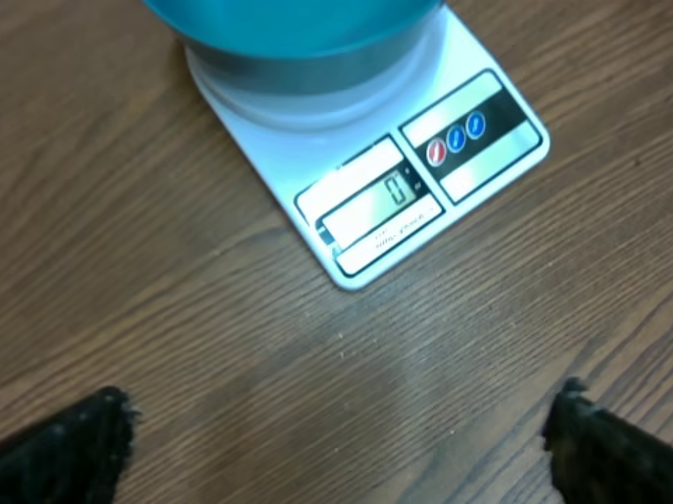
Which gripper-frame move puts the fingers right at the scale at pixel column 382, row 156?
2.1 cm to the right / 0.8 cm up / 18.5 cm forward
